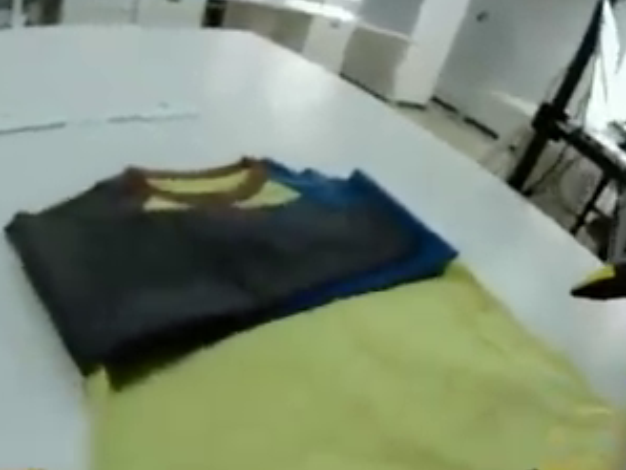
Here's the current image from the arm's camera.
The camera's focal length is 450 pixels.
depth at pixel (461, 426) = 24.7cm
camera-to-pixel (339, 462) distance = 20.4cm
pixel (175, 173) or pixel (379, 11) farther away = Pixel (379, 11)
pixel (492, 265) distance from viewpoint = 43.7cm
